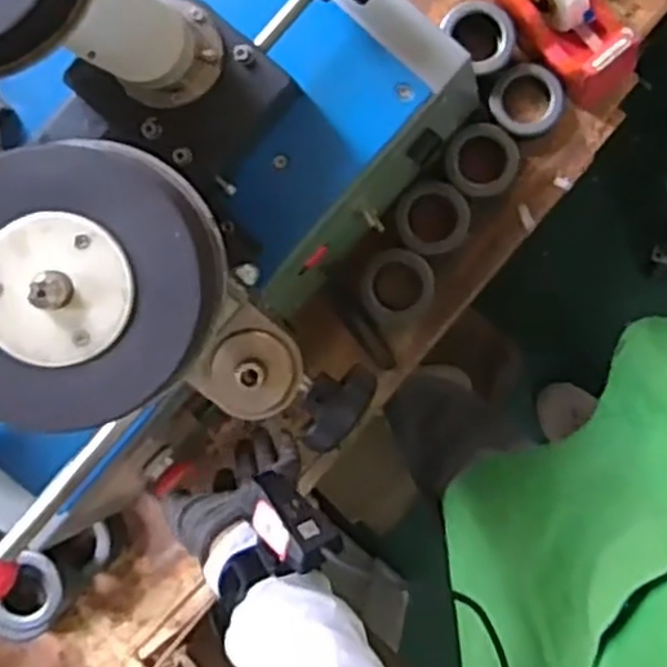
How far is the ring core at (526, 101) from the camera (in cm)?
78.8
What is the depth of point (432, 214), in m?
0.77
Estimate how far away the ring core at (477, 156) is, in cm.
79.2
